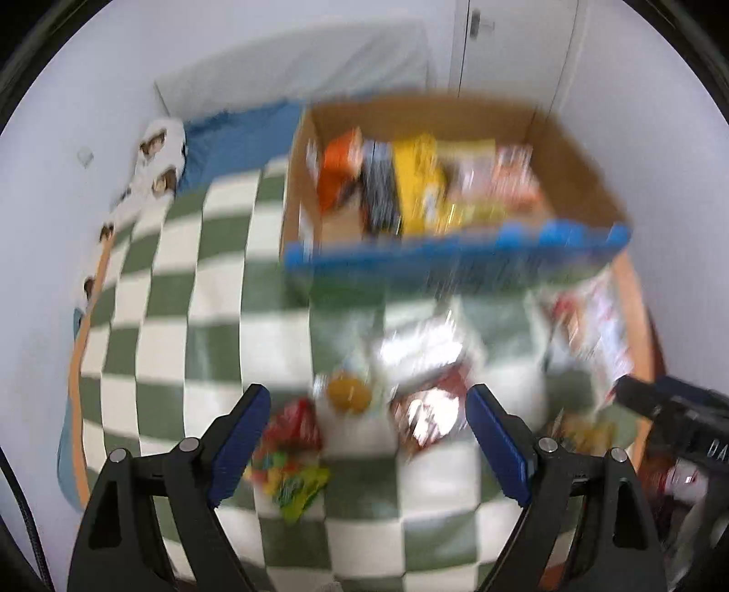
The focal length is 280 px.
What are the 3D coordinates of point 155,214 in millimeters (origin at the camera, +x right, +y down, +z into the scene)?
(-339, -154, 332)

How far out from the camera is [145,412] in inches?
9.18

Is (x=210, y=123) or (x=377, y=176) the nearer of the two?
(x=377, y=176)

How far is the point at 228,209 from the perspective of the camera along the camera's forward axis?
12.71 inches

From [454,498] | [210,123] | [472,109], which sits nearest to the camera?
[454,498]

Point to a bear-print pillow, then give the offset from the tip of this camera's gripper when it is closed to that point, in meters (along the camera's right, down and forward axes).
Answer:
(157,150), offset (-0.979, -0.784, 0.739)

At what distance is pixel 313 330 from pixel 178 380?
0.166m

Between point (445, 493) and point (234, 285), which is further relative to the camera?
point (234, 285)

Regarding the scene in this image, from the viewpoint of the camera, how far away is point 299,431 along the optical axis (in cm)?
23.2

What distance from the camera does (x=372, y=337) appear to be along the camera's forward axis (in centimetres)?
26.2

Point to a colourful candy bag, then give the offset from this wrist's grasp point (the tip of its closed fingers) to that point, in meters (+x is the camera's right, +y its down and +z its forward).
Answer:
[292, 474], offset (-0.069, 0.117, 0.089)

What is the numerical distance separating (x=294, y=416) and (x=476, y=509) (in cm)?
19.7

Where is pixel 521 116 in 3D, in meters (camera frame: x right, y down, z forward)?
(0.209, -0.262, 0.265)

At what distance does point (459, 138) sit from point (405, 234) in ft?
0.593

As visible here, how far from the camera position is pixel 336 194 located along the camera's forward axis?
0.289m

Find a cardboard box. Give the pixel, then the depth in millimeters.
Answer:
(574, 155), 225 millimeters

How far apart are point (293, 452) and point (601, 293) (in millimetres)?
389

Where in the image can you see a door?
[510,50]

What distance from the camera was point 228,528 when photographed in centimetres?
20.2

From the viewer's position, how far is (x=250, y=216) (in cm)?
31.7

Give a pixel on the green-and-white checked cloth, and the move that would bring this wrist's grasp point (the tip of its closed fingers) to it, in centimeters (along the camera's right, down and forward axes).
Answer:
(182,319), offset (-21.3, -2.4, 14.3)

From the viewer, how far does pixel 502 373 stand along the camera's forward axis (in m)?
0.243

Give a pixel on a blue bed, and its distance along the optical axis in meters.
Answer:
[233, 137], 1.052 meters
